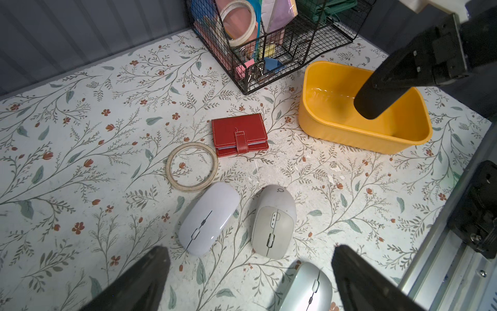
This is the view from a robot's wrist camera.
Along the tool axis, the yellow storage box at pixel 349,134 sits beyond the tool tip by 24.4 centimeters.
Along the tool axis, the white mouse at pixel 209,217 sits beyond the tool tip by 13.4 centimeters.
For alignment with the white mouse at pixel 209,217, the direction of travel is left.
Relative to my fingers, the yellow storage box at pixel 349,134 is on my right.
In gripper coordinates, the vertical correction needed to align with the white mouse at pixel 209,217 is 11.2 centimeters down.
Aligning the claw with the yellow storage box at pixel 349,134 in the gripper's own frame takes 18.9 centimeters right and 2.7 centimeters down.
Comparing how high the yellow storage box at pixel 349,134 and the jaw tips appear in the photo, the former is higher.
